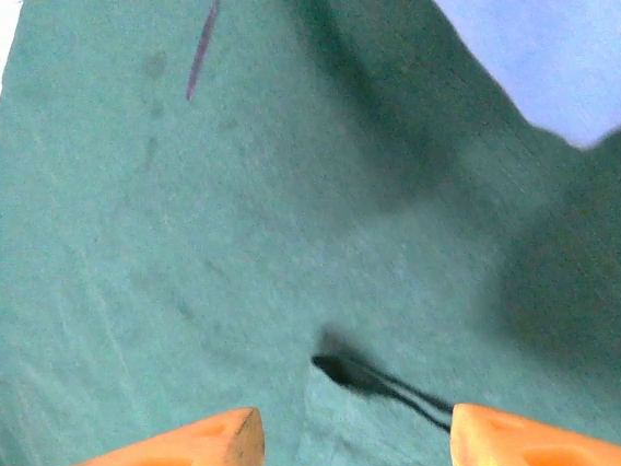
**Question:** Sideways adjustment for the light blue t-shirt at (588, 55)?
**Answer:** right by 32mm

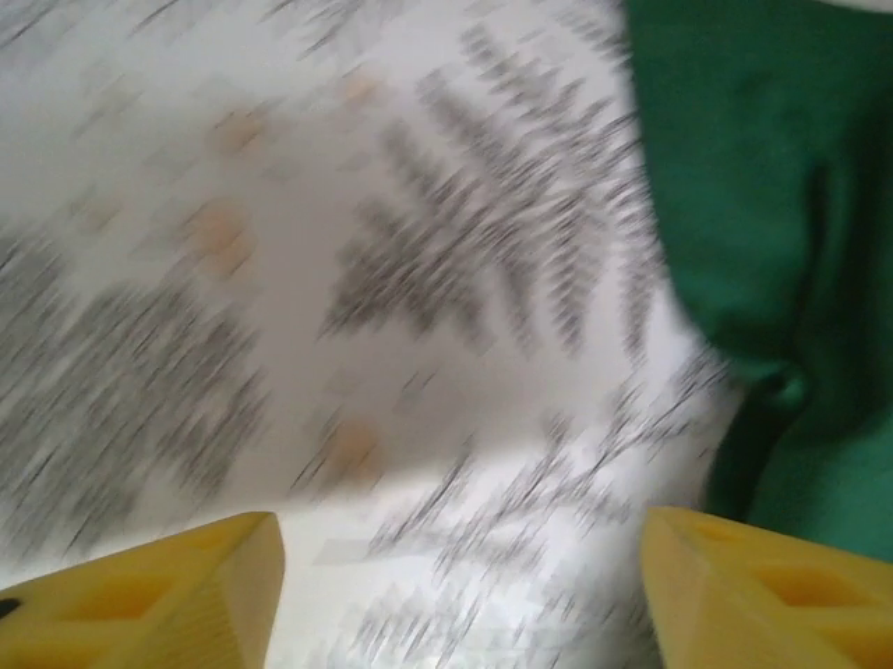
**Question:** Sideways adjustment for the green shirt at (768, 209)?
**Answer:** right by 91mm

